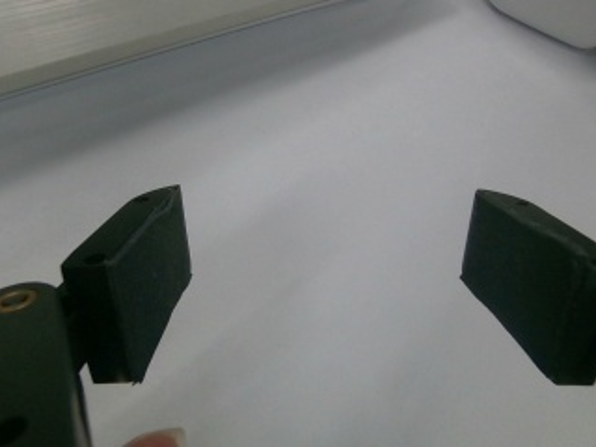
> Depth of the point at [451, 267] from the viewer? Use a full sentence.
The camera depth at the point at [451, 267] is 21.6 cm.
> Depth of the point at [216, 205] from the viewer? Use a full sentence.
The camera depth at the point at [216, 205] is 19.6 cm.
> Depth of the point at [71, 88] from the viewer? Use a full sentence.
The camera depth at the point at [71, 88] is 20.6 cm.
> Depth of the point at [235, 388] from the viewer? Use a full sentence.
The camera depth at the point at [235, 388] is 16.0 cm.
